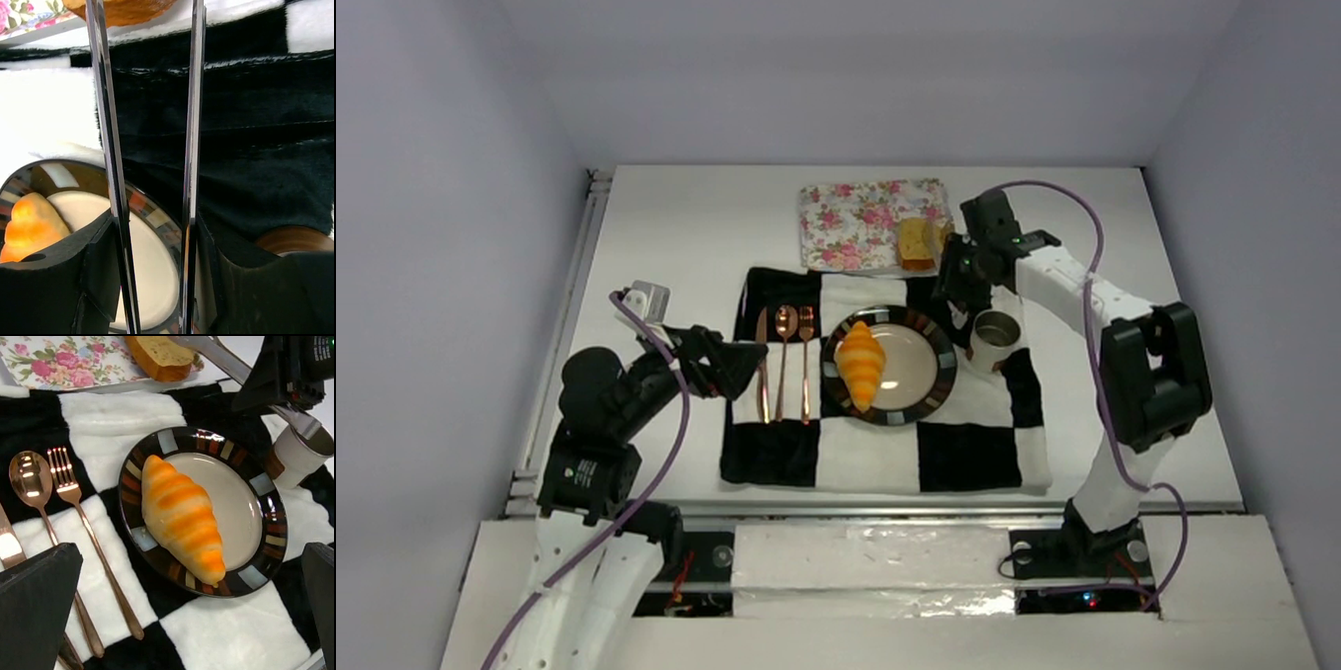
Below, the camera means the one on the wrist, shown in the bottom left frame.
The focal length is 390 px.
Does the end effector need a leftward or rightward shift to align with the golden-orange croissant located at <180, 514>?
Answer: left
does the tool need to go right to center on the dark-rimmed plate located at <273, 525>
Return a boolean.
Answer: true
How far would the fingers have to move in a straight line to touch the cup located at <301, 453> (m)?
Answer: 0.390 meters
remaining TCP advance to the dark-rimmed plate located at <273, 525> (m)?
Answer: 0.213 meters
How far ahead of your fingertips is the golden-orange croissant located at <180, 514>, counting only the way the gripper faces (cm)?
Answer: 16.1 centimeters
